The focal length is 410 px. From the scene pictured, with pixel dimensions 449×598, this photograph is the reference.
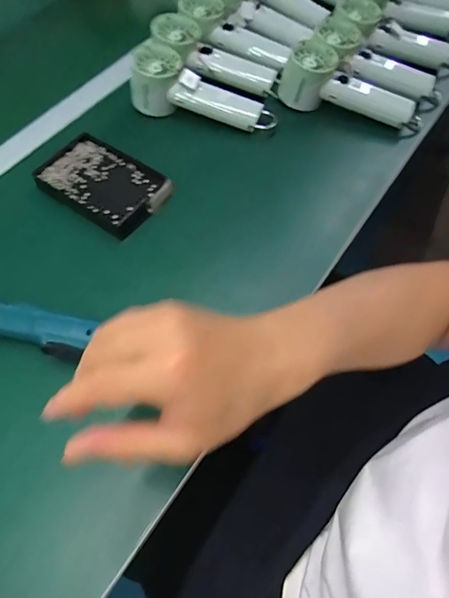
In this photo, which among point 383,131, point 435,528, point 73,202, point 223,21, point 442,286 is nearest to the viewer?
point 435,528

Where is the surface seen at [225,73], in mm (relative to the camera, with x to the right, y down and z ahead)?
(2, -311, 562)

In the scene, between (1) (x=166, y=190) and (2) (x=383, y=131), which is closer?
(1) (x=166, y=190)

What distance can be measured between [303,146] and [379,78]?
17.5 cm

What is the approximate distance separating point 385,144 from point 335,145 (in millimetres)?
66

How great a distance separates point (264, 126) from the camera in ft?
1.719

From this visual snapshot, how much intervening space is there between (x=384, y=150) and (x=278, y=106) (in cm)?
15.3

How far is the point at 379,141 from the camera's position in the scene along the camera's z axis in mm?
537

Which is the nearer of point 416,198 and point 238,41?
point 238,41

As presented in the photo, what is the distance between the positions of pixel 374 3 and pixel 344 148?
0.219 meters

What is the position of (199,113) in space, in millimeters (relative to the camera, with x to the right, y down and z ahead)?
(-34, -246, 540)

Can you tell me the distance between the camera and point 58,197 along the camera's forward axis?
0.481 meters

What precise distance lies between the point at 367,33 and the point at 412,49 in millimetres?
86

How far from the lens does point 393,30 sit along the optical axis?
1.882 ft

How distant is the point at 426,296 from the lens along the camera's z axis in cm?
36.3

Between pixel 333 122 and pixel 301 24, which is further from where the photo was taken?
pixel 301 24

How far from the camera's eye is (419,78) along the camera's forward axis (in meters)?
0.553

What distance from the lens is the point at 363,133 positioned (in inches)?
21.13

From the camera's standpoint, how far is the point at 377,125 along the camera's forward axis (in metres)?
0.536

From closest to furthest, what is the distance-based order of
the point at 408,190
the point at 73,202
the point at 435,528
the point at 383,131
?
the point at 435,528 → the point at 73,202 → the point at 383,131 → the point at 408,190

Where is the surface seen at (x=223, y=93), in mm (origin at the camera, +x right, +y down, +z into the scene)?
(-2, -264, 523)

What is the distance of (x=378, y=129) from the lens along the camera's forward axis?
0.537 m

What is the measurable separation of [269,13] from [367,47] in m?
0.179
